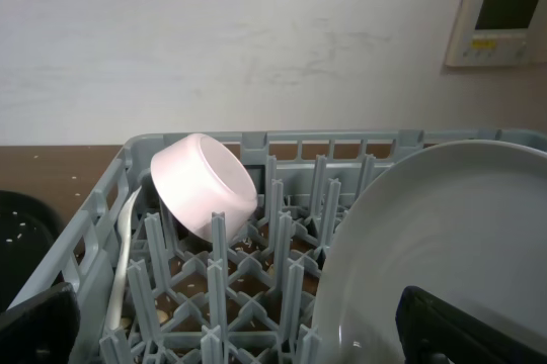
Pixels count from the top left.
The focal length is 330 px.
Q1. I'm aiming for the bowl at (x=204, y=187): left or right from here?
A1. left

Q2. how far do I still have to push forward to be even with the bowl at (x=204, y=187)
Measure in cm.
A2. roughly 19.2 centimetres

